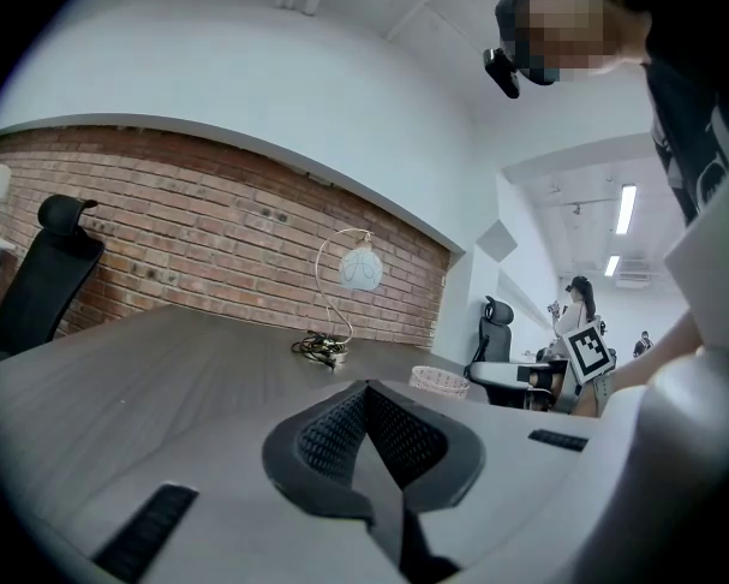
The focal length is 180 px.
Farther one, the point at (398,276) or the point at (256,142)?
point at (398,276)
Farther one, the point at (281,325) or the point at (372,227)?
point at (372,227)
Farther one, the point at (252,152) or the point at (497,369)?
point at (252,152)
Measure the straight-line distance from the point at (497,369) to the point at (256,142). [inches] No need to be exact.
38
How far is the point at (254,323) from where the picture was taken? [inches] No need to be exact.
25
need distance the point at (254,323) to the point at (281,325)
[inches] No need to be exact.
4
